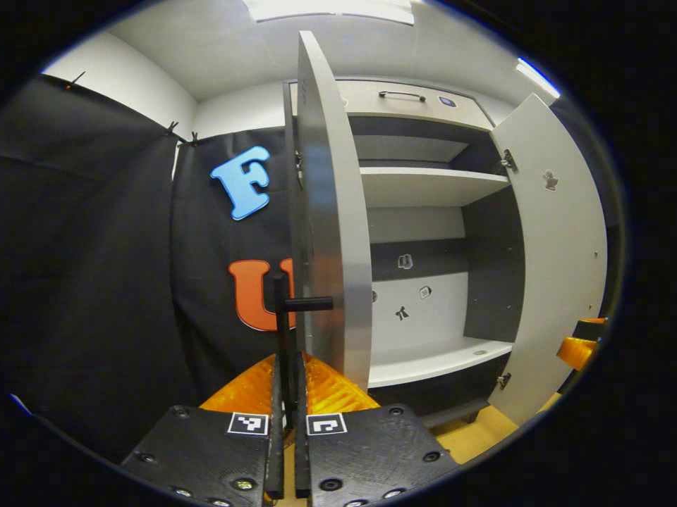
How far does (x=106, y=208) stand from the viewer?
1.132 feet

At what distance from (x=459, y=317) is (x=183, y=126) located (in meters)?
1.853

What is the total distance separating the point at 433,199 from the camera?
557 mm

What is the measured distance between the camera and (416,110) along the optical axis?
14.65 inches

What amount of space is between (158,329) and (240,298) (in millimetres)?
314

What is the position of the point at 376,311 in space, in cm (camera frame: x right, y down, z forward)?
(11.8, 19.3, 64.3)

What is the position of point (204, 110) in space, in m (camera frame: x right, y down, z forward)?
(-0.913, -1.231, 1.116)

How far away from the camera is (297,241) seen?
32.5cm

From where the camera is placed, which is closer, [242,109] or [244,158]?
[244,158]

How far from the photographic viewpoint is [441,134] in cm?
44.2

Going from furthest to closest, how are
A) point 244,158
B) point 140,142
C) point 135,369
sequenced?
point 244,158
point 140,142
point 135,369

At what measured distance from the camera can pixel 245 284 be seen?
2.358ft

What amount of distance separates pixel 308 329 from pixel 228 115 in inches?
62.77

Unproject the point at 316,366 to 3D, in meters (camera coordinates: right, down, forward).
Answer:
(-0.010, 0.071, 0.111)

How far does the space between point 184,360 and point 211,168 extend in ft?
2.821

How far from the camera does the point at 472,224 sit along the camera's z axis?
605mm

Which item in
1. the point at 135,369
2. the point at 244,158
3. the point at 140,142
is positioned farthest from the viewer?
the point at 244,158

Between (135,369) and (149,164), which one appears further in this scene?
(149,164)

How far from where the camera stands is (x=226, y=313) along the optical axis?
0.691 metres

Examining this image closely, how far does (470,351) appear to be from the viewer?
46.1cm

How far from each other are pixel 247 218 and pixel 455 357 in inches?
32.60

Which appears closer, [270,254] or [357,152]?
[357,152]

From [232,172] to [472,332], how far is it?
109.4 centimetres
